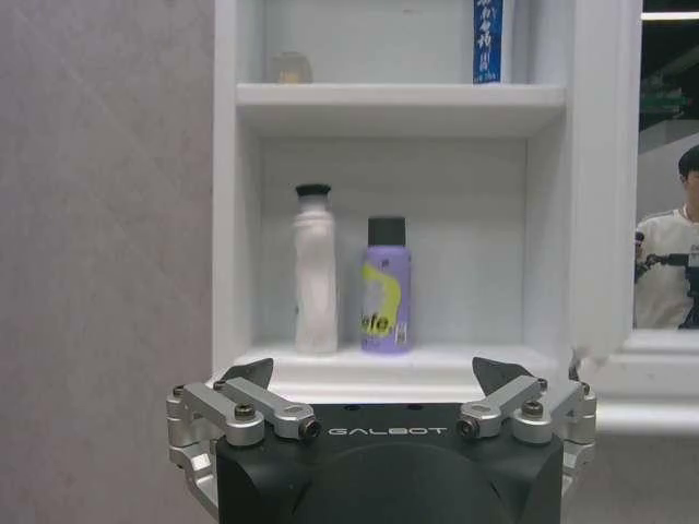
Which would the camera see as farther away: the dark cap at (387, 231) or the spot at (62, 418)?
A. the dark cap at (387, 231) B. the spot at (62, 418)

B. the spot at (62, 418)

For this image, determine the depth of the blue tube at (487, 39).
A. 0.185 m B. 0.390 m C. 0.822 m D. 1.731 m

B. 0.390 m

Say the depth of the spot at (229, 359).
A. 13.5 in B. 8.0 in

A. 13.5 in

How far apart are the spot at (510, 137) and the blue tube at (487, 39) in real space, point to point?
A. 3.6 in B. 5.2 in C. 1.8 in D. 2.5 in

A. 3.6 in

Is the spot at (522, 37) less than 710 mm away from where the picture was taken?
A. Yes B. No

A. Yes

